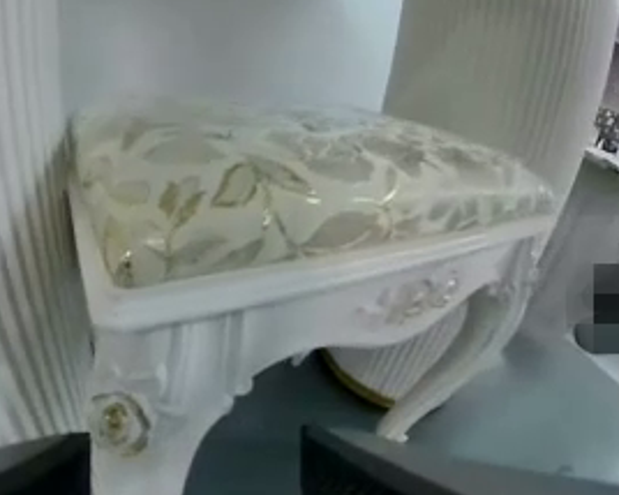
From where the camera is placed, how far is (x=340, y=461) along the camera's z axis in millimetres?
77

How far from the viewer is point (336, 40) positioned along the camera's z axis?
2.031ft

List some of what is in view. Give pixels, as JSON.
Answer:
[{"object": "cream leaf-pattern cushion", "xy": [308, 197]}]

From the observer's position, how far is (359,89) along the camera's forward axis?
0.669 meters

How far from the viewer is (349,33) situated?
61.7 cm

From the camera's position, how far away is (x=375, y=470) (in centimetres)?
6.8

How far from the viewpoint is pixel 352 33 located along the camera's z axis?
2.027 ft

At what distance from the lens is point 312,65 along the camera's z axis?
2.098 feet

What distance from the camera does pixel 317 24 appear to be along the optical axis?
23.94 inches
